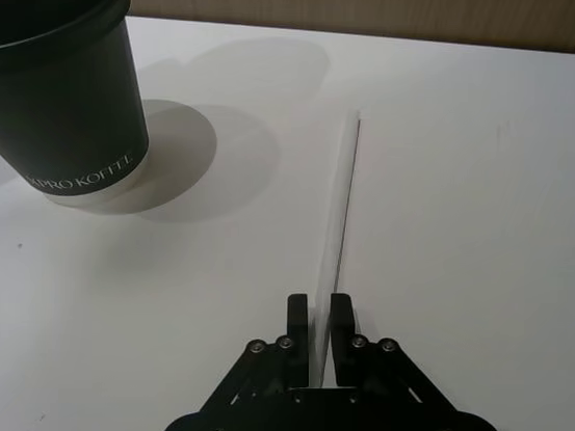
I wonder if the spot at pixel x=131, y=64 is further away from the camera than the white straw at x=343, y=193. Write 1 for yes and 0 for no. 0
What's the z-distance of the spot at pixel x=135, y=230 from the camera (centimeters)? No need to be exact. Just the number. 21
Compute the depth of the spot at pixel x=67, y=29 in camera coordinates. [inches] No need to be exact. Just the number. 6
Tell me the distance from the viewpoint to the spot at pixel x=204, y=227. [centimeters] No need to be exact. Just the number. 21
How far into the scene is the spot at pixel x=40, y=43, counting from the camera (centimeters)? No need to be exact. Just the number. 14
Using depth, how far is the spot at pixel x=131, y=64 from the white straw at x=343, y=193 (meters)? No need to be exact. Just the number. 0.12
